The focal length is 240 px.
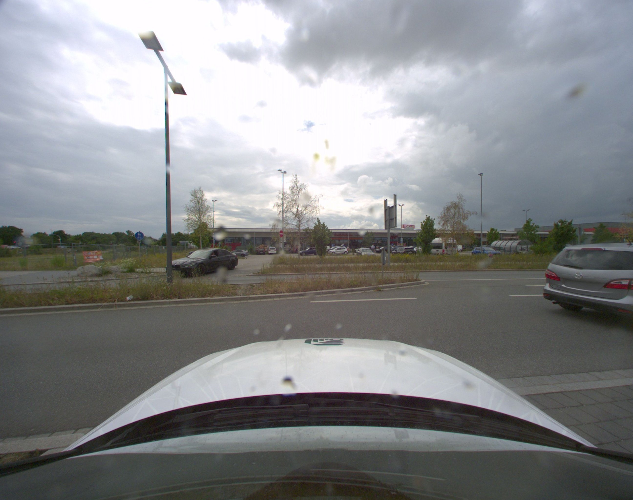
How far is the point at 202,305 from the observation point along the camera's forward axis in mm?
6185

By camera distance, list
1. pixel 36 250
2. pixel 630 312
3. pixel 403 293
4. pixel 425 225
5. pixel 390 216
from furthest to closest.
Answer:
pixel 36 250 → pixel 425 225 → pixel 390 216 → pixel 403 293 → pixel 630 312

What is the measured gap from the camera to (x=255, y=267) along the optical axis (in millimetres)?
17049

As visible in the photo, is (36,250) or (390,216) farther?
(36,250)

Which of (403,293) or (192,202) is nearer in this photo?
(403,293)

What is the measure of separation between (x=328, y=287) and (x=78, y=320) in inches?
238

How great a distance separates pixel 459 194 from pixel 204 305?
24041mm

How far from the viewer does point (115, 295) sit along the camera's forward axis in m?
6.55

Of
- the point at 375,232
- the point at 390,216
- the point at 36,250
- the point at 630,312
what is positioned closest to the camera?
the point at 630,312

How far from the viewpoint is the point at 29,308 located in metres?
5.68

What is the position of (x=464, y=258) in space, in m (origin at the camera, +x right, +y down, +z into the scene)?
(12.72, 0.91, 21.00)

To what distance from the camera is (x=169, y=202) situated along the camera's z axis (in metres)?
7.42

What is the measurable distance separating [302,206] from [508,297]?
17000 millimetres

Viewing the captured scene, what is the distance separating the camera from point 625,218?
2331cm

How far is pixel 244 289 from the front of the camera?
7.88m

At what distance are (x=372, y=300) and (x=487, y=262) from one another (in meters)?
15.1

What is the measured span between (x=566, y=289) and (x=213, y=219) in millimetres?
22692

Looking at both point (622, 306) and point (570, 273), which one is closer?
point (622, 306)

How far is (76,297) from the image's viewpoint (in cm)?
647

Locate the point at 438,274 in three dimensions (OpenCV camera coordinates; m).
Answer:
(6.44, 1.38, 13.01)

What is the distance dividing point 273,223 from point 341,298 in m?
15.1

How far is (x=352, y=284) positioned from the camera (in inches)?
319

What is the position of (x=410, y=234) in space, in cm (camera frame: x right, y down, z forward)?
(2907, -460, 7646)
